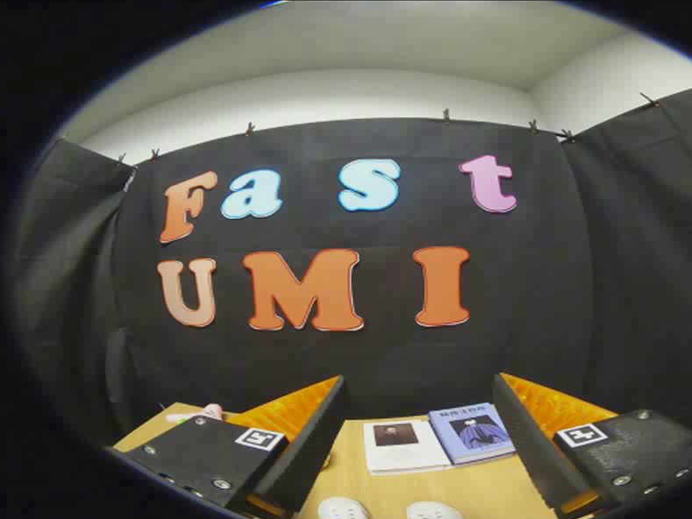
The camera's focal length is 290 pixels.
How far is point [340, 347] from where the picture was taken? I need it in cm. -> Looks like 87.5 cm.
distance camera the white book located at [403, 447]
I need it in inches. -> The camera is 23.9 in from the white book located at [403, 447].
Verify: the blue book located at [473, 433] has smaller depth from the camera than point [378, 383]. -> yes
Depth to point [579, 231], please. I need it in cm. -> That's 84.3 cm.
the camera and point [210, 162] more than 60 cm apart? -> yes
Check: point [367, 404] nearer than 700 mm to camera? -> no
